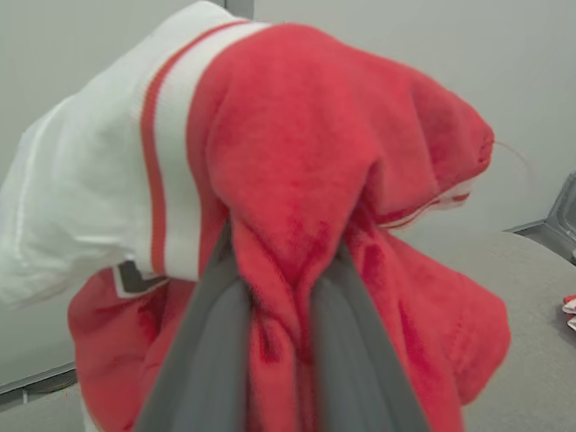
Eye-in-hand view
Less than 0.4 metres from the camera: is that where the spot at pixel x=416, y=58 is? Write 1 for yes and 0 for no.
0

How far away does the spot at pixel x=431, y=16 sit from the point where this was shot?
Estimated at 62 centimetres.

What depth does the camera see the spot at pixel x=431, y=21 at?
That's 63 centimetres.

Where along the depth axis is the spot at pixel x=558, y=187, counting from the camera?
It's roughly 109 centimetres from the lens.

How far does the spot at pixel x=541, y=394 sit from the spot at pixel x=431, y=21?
Estimated: 52 centimetres.

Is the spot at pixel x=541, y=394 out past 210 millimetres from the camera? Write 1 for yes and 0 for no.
1

